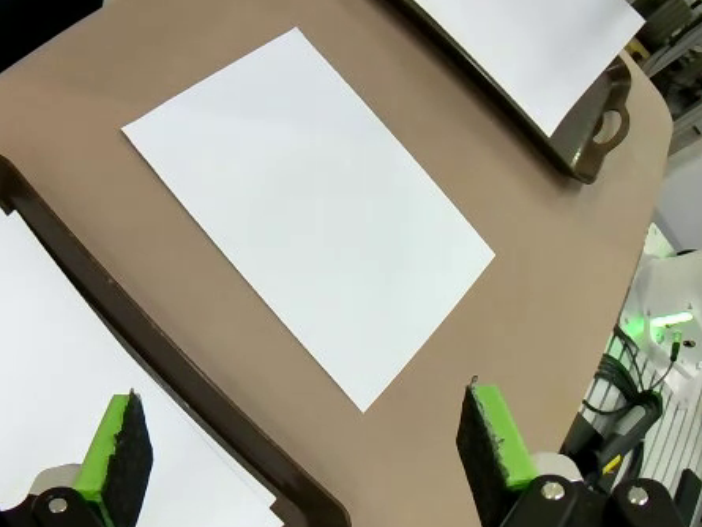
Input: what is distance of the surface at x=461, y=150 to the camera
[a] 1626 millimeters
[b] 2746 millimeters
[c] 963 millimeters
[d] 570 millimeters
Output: [d] 570 millimeters
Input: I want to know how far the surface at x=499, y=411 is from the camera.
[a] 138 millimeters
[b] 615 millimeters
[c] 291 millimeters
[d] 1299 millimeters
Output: [a] 138 millimeters
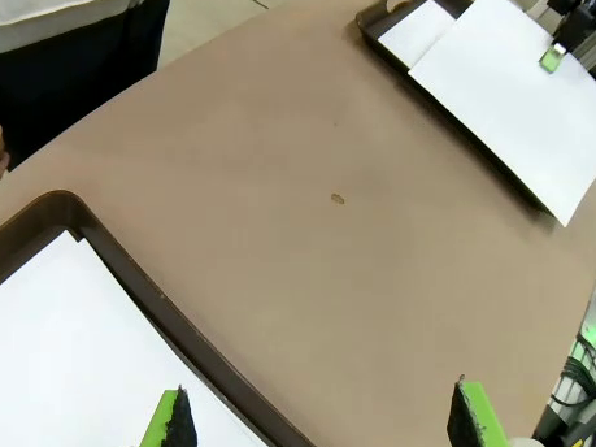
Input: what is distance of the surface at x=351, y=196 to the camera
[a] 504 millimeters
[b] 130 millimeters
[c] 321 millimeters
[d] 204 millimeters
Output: [a] 504 millimeters
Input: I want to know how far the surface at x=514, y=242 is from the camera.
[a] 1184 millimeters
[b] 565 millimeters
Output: [b] 565 millimeters
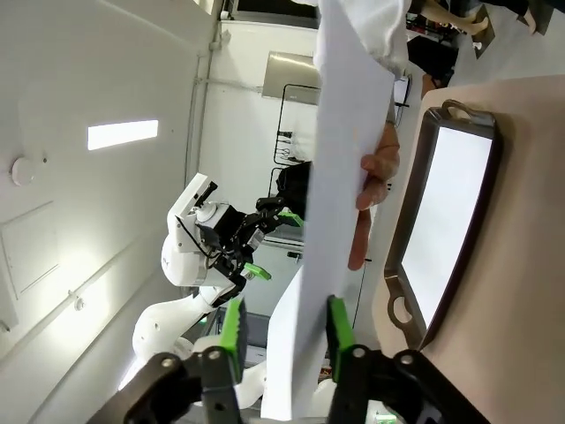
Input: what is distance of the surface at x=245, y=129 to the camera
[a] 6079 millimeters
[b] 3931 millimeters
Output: [b] 3931 millimeters
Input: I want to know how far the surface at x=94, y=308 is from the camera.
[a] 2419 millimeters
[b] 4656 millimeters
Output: [a] 2419 millimeters
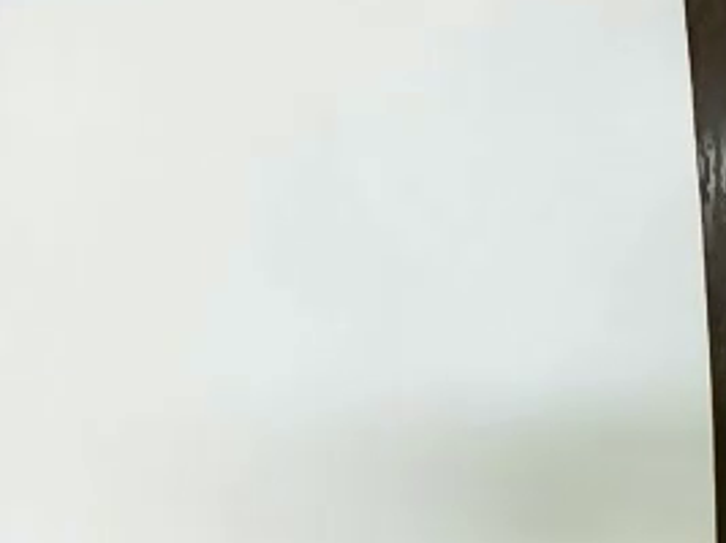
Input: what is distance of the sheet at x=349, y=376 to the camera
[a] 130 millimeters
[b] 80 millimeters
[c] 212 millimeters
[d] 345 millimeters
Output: [c] 212 millimeters
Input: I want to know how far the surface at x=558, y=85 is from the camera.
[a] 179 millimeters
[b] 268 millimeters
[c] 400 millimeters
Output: [a] 179 millimeters
